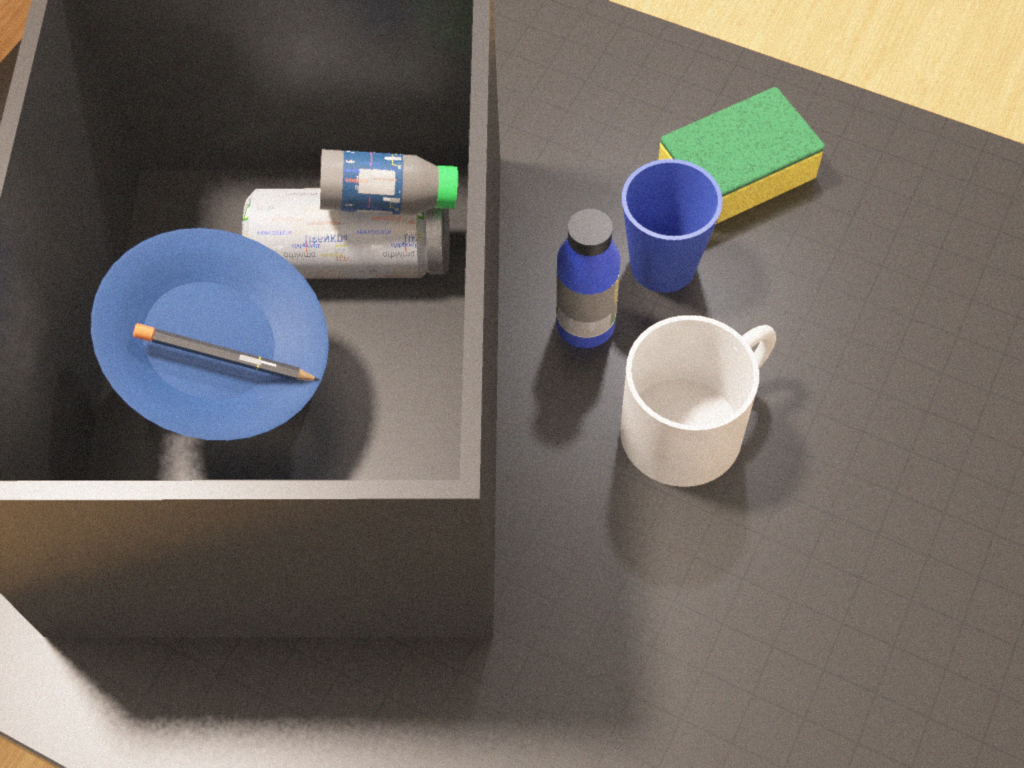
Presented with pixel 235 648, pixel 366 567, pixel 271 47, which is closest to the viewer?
pixel 366 567

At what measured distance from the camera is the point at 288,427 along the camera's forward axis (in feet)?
3.18

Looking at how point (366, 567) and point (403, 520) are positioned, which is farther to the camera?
point (366, 567)

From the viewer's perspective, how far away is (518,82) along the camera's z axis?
3.703ft

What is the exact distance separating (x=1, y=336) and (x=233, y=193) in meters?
0.31

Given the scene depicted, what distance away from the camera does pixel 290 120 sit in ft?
3.39

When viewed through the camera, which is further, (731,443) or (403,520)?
(731,443)

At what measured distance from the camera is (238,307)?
0.92 metres

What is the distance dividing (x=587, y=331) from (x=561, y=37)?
0.31 meters

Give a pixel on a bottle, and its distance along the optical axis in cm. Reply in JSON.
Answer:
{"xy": [384, 183], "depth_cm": 94.0}

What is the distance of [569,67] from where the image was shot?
1.14m

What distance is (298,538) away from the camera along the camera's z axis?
75.0 centimetres

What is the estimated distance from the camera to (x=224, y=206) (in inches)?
42.06

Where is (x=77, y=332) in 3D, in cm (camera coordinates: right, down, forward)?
(-30.2, -3.6, 93.7)

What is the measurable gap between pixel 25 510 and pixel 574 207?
0.51 metres

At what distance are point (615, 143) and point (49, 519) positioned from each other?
56.3cm

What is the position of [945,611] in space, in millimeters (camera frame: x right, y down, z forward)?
(287, 151, 895)

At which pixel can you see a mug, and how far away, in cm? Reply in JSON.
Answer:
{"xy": [691, 392], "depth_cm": 97.6}

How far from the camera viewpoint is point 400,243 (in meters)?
0.98
